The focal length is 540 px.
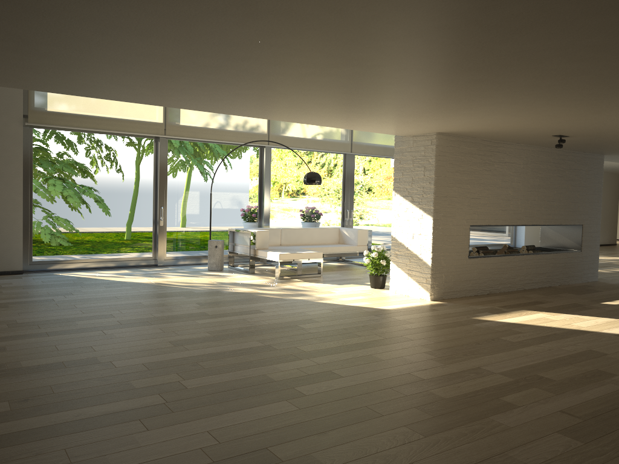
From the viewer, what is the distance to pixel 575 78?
3.40 metres

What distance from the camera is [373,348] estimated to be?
414cm

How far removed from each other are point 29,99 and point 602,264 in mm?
10674

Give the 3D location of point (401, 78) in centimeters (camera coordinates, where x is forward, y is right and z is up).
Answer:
(355, 61, 97)

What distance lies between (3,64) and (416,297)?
4.80m

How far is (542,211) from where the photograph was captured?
7.41 metres

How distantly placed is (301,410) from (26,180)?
635 cm

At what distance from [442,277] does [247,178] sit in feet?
14.4

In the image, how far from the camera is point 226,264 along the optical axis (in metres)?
9.19

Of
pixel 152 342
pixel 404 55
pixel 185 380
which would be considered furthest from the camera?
pixel 152 342

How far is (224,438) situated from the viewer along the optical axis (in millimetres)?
2532

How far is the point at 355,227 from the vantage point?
10.8 metres

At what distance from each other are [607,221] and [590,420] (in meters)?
15.3

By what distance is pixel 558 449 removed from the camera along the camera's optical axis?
2.51 m

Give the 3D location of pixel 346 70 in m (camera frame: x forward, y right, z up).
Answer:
(3.37, 0.23, 0.97)

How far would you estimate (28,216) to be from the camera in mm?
7619

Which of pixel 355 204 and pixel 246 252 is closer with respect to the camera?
pixel 246 252

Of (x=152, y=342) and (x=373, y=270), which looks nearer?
(x=152, y=342)

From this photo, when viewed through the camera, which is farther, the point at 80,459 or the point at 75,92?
the point at 75,92

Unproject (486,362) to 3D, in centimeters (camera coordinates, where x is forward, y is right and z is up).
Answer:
(387, 128, -99)

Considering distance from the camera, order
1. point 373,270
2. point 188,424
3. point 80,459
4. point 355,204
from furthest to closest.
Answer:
point 355,204, point 373,270, point 188,424, point 80,459

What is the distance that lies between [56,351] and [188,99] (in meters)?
2.22

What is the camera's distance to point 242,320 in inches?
196
